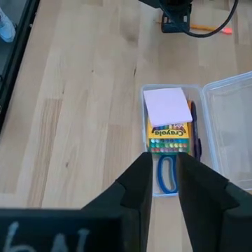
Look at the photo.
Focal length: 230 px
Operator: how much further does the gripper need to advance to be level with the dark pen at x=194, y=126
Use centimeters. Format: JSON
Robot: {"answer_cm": 33.3}
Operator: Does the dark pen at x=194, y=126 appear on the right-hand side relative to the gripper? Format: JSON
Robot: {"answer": true}
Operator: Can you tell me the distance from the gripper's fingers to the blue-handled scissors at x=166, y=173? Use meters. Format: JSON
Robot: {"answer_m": 0.321}
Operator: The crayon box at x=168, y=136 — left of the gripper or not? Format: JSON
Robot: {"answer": false}
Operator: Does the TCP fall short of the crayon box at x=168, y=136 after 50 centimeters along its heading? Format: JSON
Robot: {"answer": false}
